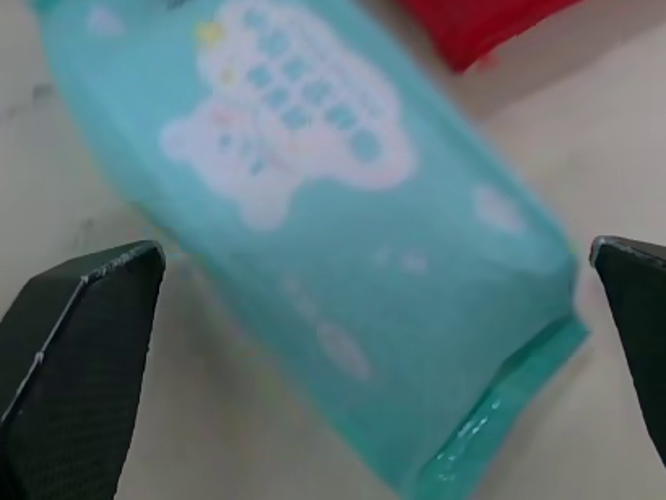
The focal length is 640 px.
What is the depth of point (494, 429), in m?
0.094
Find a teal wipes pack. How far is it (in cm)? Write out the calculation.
Location: (309, 163)
Opposite edges: (218, 286), (438, 89)
Size in the image = √((438 − 218)² + (286 − 89)²) = 295 px
Real size ≈ 4.8 cm
Distance = focal length × real size / size in the image = 640 × 4.8 / 295 = 10.4 cm
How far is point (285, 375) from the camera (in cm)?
10.5
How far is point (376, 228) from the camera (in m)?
0.098
